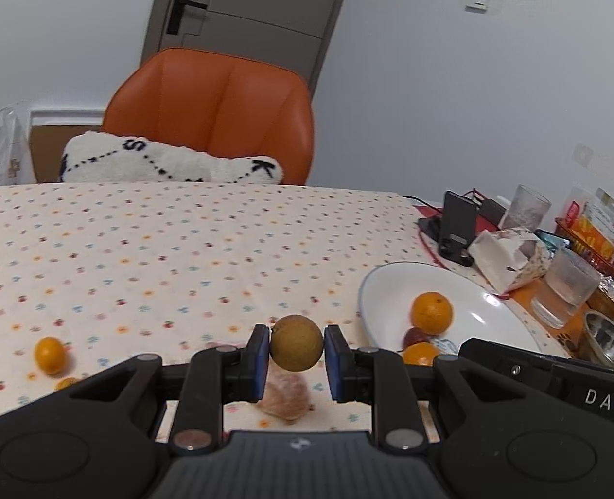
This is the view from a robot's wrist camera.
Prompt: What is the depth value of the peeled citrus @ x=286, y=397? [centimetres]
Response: 22.9 cm

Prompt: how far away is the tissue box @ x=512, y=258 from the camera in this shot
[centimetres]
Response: 44.9 cm

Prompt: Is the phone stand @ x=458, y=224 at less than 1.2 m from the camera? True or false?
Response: True

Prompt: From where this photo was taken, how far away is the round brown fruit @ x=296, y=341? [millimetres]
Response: 143 mm

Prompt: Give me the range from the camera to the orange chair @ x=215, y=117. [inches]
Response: 30.9 in

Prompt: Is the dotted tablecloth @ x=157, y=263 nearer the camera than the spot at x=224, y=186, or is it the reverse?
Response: The dotted tablecloth @ x=157, y=263

